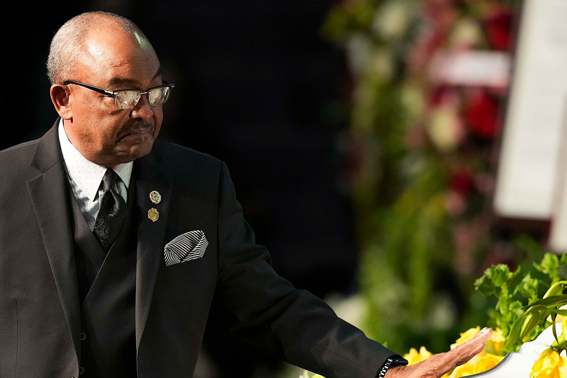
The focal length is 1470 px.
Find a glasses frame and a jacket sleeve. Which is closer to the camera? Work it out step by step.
Glasses frame: pixel (120, 90), depth ~ 212.4 cm
Jacket sleeve: pixel (287, 308), depth ~ 234.7 cm
Comparison: 212.4 < 234.7
Closer: glasses frame
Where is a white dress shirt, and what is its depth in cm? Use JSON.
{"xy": [89, 177], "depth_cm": 222.0}
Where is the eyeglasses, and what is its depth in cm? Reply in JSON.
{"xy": [132, 94], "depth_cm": 212.6}
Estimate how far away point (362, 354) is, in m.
2.25
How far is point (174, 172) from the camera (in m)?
2.31
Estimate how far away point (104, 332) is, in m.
2.17
